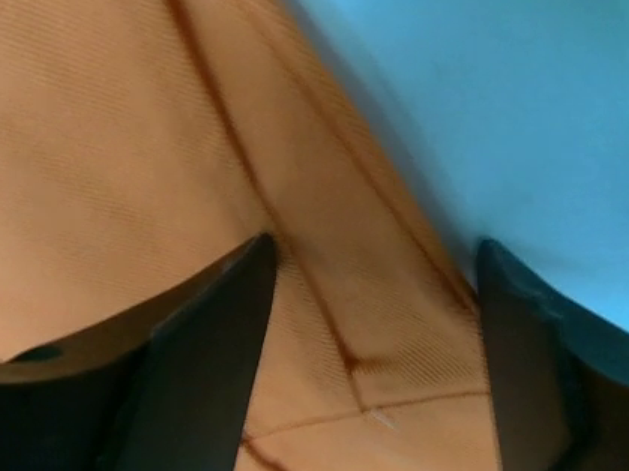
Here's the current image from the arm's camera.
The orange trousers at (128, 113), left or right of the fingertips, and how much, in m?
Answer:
left by 0.054
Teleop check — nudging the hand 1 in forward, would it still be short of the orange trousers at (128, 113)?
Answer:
no
